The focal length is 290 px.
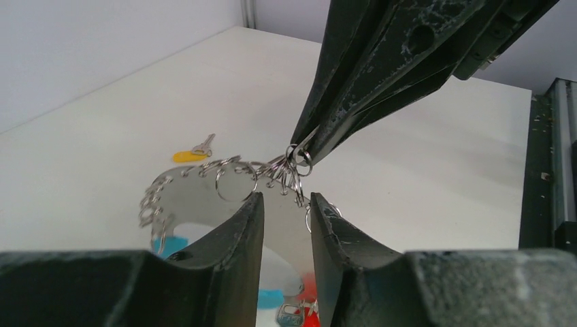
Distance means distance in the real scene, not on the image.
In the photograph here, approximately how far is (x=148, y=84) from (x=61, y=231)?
1.079ft

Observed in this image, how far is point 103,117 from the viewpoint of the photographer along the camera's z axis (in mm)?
479

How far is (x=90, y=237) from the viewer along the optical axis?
314 millimetres

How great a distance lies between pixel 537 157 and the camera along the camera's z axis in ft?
1.332

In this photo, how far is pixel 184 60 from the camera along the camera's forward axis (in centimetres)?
63.4

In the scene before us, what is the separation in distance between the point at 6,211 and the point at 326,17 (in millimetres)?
696

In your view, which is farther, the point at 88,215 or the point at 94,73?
the point at 94,73

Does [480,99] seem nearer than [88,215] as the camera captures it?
No

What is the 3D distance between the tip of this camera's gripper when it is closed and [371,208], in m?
0.213

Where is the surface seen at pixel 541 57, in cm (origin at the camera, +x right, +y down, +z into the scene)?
(46.7, -20.2, 54.1)

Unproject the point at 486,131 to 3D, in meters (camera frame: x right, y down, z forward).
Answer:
(0.296, -0.053, 0.441)

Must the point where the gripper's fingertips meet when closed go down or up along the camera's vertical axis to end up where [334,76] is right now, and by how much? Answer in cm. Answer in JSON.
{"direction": "up", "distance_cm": 5.2}

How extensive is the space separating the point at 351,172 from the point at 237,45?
47.8cm

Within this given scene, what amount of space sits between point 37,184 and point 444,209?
50.4 centimetres

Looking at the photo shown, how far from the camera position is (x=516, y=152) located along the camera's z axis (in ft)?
1.333

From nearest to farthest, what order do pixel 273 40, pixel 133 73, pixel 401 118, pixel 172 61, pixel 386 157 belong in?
pixel 386 157, pixel 401 118, pixel 133 73, pixel 172 61, pixel 273 40

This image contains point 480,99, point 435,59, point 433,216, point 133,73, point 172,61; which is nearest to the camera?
point 435,59

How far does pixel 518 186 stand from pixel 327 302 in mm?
387

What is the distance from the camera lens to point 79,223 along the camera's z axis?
0.327 metres

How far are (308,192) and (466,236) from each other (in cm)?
17.7

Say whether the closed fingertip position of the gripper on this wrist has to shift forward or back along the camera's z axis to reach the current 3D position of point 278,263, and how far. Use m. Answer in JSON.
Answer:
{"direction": "forward", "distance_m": 0.136}

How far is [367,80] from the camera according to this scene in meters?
0.106

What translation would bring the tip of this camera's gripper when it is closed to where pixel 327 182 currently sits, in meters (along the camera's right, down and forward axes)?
(0.048, 0.004, 0.217)

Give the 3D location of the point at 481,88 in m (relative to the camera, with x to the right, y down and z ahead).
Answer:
(0.350, -0.141, 0.534)

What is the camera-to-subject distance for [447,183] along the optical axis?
36.5cm

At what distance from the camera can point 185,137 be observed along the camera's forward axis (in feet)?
1.434

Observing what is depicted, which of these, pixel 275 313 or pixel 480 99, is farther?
pixel 480 99
